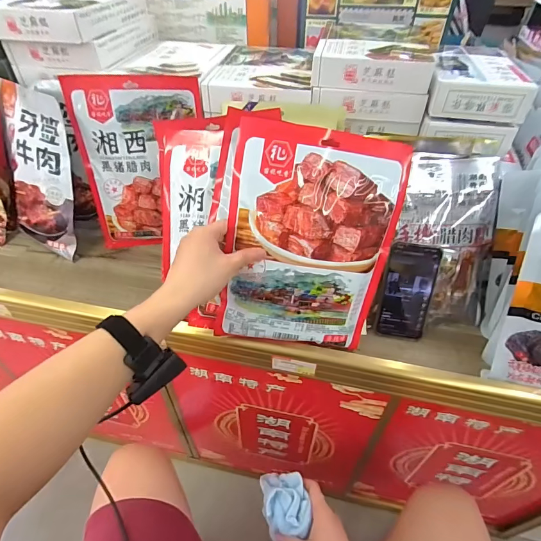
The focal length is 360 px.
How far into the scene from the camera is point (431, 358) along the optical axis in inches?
22.02

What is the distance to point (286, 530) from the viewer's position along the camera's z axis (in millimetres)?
496

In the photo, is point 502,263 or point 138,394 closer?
point 138,394

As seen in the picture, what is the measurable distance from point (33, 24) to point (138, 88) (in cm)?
19.0

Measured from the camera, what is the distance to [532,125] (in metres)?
0.624

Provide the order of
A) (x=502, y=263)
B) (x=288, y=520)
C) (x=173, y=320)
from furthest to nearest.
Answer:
(x=502, y=263) → (x=288, y=520) → (x=173, y=320)

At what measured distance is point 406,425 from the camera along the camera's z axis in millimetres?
819

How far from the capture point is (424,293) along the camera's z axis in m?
0.552

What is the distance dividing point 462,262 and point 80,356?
0.529m

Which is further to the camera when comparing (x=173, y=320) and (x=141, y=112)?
(x=141, y=112)

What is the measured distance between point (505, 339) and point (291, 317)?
0.296 m

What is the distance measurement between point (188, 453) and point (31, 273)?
2.176 feet

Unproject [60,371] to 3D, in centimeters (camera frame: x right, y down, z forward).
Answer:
(-20.5, 9.9, 35.0)

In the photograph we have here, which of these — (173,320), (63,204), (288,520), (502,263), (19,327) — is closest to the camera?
(173,320)

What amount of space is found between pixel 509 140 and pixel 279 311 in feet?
1.442

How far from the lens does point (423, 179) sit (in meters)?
0.551

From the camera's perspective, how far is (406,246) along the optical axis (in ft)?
1.750

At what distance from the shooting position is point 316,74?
1.848ft

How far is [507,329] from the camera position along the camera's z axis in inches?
19.21

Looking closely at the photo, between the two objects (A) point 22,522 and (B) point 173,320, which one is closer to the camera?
(B) point 173,320

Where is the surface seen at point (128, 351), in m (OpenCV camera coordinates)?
(-0.146, 0.083, 0.369)

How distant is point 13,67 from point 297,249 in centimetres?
62.7

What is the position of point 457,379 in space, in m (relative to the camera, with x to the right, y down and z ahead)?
(0.288, 0.167, 0.551)
